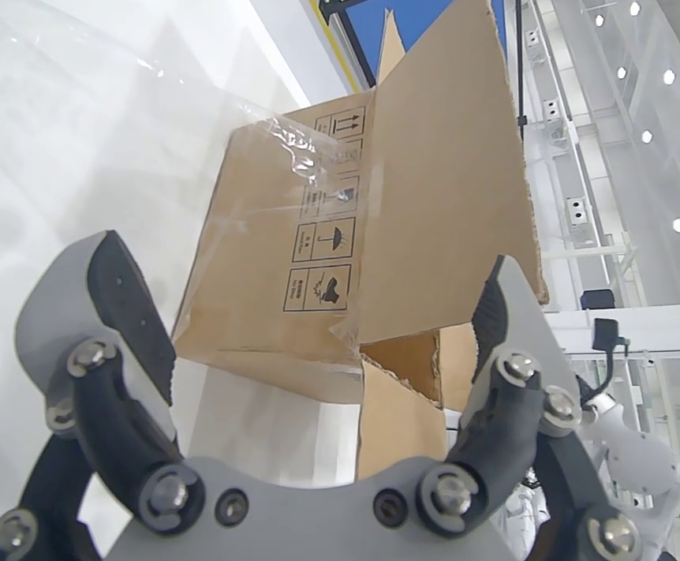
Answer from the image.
Input: How far does the camera sit from the spot at pixel (303, 25)? (in mm)
Output: 1908 mm
Input: The spot at pixel (548, 63) and the spot at pixel (510, 139): which of them is farther from the lens?
Output: The spot at pixel (548, 63)
Input: Which lies at the greater depth: the spot at pixel (304, 433) or the spot at pixel (199, 277)?
Output: The spot at pixel (304, 433)
Input: Does the spot at pixel (244, 225) sit beyond the 720 mm mark from the camera? (Y/N)
Output: N
Input: Determine the distance from the spot at pixel (199, 277) to the spot at pixel (555, 429). (in mm)
Output: 284 mm
